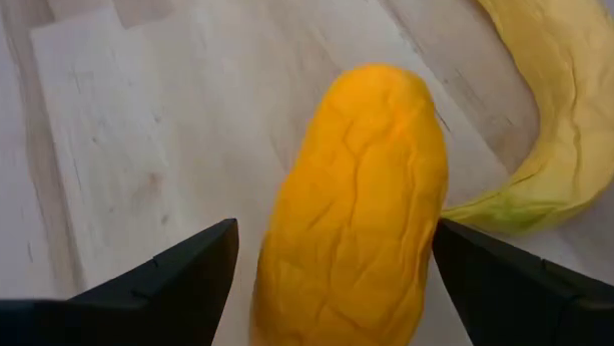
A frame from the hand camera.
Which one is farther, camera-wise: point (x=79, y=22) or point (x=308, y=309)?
Point (x=79, y=22)
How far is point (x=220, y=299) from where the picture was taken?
9.0 centimetres
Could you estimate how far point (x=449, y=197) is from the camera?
13.8 centimetres
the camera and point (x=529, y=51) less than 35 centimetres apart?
Yes
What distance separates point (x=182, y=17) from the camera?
17.4 centimetres
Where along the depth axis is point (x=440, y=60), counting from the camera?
16.6 centimetres
